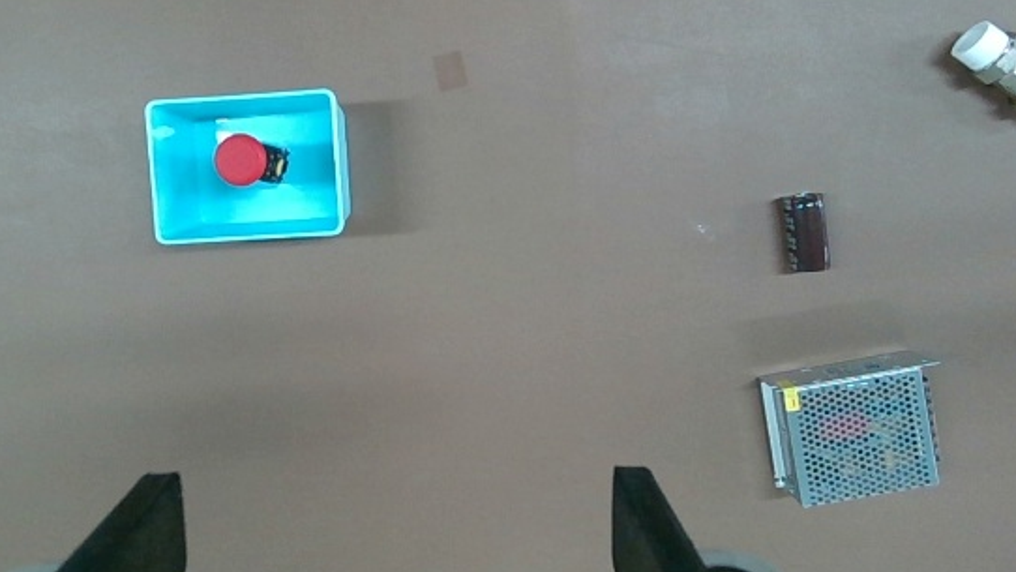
[request] the depth at the red cap at (x=240, y=158)?
Options: 278 mm | 531 mm
[reply] 531 mm
[request] Can the hand, opened 60 mm, get around the red cap at (x=240, y=158)?
Options: No | Yes
[reply] Yes
